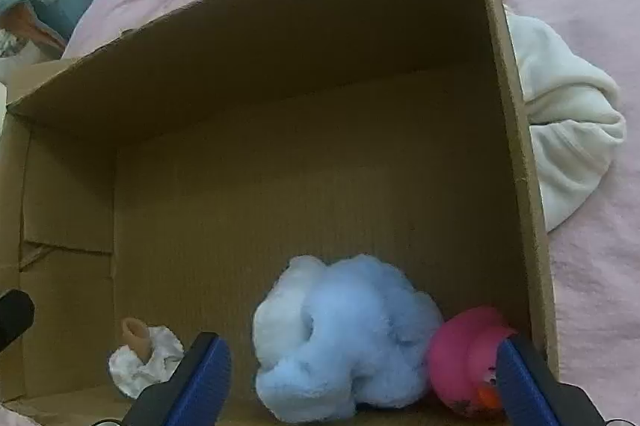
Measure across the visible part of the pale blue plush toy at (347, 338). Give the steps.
Actual size ≈ 6.9 cm
Edge pixels: (346, 259), (348, 418)
Size in pixels = sqrt((348 - 346)^2 + (418 - 259)^2) = 159 px
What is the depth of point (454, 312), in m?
0.214
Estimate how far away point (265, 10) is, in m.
0.175
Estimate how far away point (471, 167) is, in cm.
22.4
